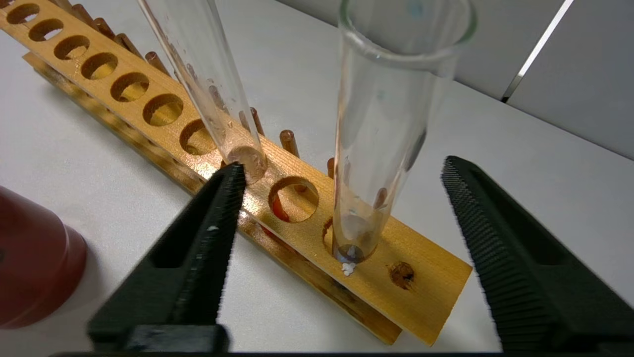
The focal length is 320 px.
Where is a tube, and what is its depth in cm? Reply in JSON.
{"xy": [185, 23], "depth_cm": 8.1}
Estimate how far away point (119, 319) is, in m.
0.066
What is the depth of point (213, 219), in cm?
9.2
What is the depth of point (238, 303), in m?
0.205
